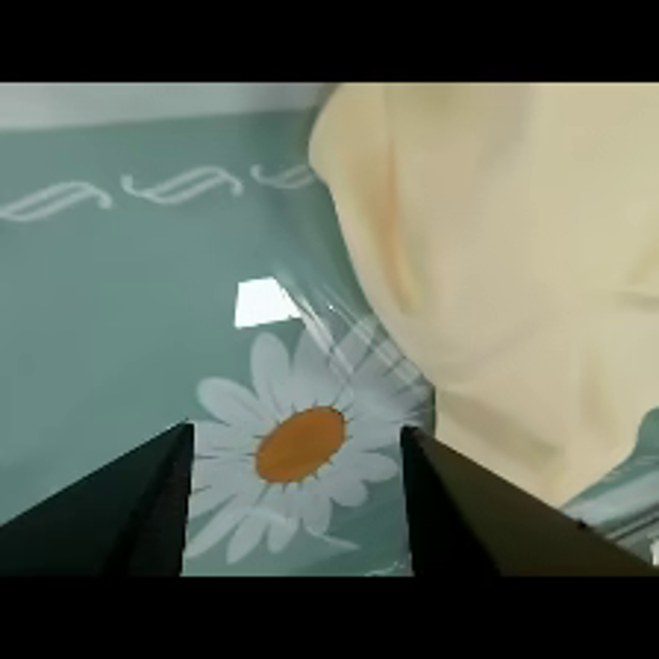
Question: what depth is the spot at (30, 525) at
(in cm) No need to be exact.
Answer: The depth is 8cm.

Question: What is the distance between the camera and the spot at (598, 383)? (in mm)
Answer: It's 345mm away.

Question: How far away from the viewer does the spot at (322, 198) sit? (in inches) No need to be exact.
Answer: Roughly 8in from the viewpoint.

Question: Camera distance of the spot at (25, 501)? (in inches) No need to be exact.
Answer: The spot at (25, 501) sits about 9in away.

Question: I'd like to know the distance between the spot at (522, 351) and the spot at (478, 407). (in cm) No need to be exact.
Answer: I get 3cm.

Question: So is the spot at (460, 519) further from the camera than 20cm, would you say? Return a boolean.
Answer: false

